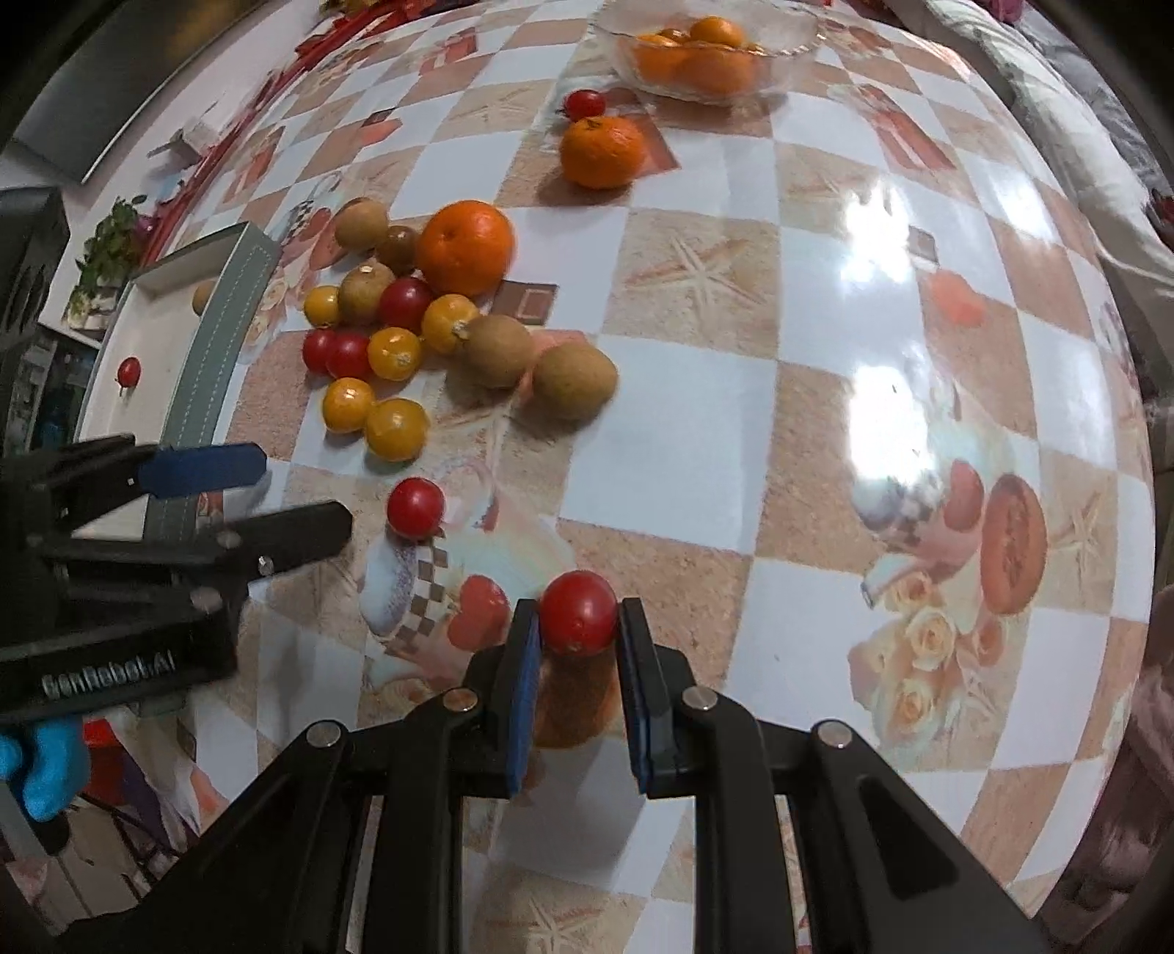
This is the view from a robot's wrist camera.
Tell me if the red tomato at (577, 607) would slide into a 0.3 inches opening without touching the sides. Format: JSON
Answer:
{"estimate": false}
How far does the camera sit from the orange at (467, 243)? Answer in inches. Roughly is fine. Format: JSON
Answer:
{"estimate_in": 5}
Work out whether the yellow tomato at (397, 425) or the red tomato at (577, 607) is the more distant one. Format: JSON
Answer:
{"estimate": "yellow tomato"}
